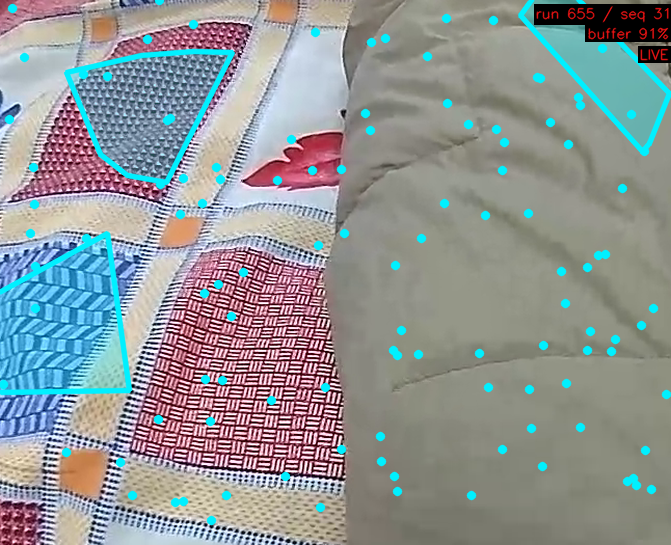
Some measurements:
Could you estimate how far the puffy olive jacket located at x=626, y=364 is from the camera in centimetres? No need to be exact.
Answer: 14
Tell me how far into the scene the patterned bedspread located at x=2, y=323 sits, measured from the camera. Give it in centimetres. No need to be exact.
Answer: 28
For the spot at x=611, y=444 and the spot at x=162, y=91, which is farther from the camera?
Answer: spot at x=162, y=91
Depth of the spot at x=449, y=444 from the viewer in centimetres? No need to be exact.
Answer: 14
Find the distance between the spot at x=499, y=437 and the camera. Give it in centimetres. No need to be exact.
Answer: 14
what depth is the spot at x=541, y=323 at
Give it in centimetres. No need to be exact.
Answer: 15
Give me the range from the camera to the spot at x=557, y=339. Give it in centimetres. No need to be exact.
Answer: 15
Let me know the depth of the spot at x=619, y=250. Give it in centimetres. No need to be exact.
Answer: 15
